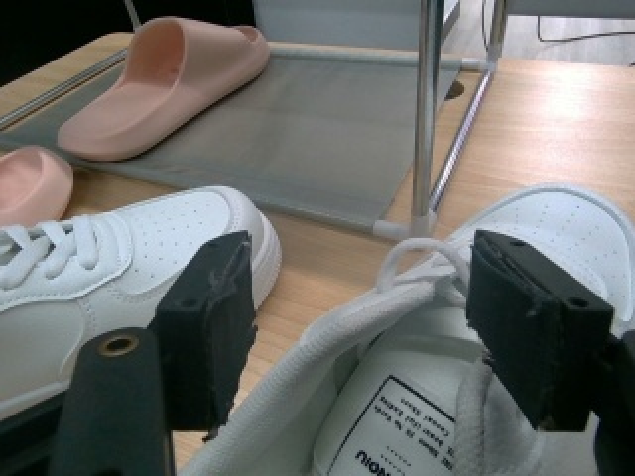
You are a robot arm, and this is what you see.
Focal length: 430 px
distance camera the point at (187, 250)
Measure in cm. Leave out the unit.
21.8
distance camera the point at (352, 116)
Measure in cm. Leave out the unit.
39.9
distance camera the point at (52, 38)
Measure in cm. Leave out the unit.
117.0
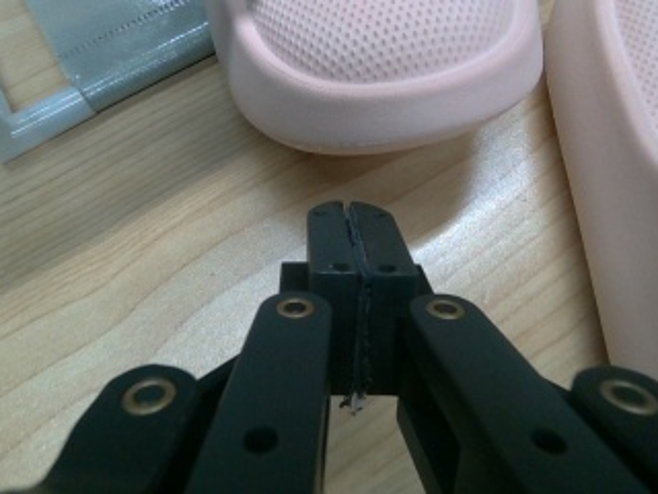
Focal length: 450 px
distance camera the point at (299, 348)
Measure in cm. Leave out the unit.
6.7
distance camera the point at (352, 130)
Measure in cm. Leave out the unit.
10.9
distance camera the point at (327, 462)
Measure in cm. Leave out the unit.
11.1
